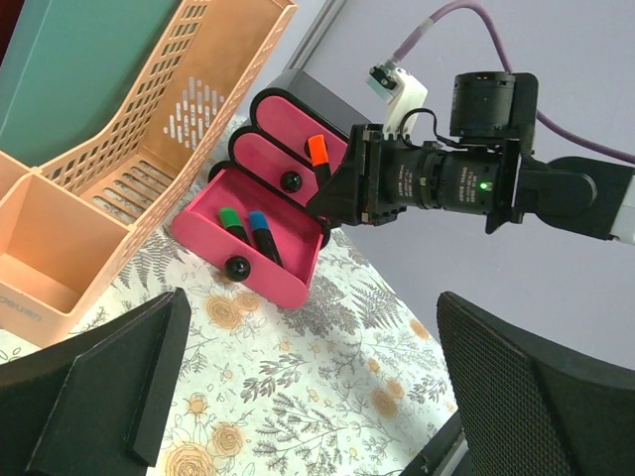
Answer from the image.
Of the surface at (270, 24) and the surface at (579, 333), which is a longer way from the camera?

The surface at (579, 333)

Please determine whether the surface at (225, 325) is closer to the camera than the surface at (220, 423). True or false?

False

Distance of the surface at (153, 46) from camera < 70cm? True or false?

True

